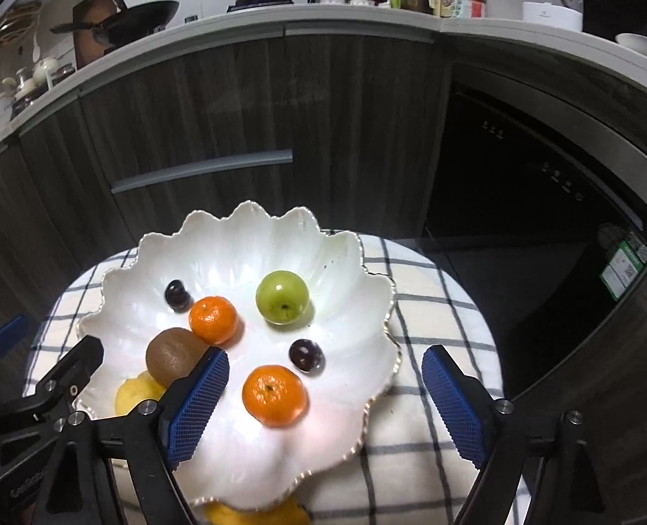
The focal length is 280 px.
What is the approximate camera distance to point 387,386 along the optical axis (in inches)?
6.24

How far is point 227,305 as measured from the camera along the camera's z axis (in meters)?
0.239

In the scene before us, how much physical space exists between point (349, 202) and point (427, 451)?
2.415ft

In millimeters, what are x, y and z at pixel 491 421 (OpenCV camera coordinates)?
(49, 46, 61)

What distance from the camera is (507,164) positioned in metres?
0.421

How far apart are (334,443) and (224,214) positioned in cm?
77.2

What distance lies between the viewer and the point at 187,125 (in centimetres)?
60.6

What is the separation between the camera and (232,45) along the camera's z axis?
47.8cm

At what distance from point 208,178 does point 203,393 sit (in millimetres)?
750

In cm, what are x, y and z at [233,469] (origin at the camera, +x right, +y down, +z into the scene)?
(-6.7, 15.3, 15.9)

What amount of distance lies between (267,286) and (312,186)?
592 mm

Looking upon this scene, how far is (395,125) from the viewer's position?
66.5 cm

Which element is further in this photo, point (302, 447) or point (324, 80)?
point (324, 80)

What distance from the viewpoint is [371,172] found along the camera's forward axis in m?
0.764

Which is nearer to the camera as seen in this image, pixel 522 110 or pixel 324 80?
pixel 522 110

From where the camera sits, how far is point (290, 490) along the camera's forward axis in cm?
11.8

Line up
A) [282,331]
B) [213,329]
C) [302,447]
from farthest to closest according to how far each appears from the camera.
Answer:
[282,331] > [213,329] > [302,447]
